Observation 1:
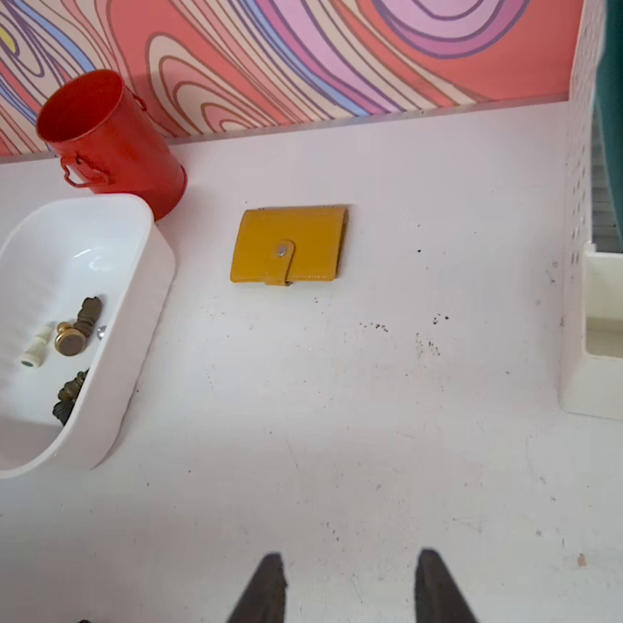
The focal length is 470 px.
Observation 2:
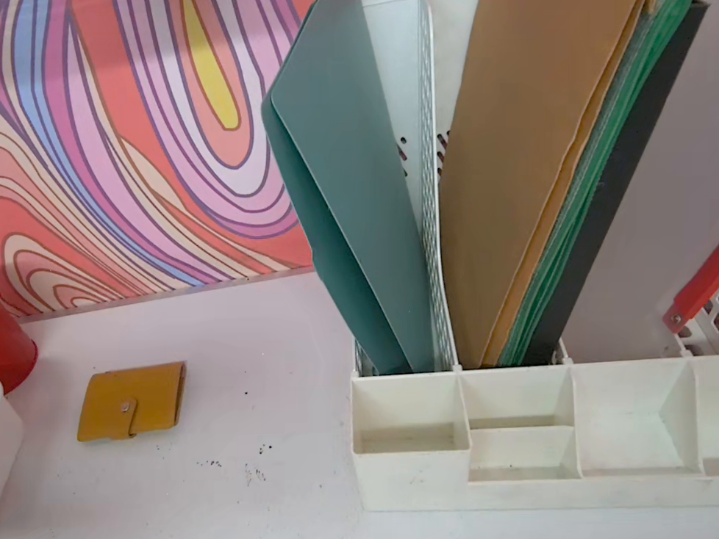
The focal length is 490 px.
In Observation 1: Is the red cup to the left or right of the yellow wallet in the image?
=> Left
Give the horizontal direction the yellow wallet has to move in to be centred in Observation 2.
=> Right
